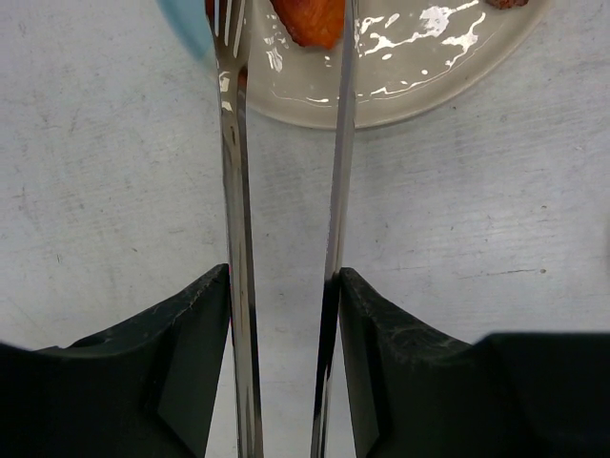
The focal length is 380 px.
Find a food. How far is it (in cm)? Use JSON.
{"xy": [312, 21], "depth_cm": 17.1}
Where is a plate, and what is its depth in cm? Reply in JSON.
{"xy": [424, 50], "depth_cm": 17.7}
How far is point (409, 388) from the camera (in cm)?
5.4
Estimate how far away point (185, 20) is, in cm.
19.7
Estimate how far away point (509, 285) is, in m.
0.205
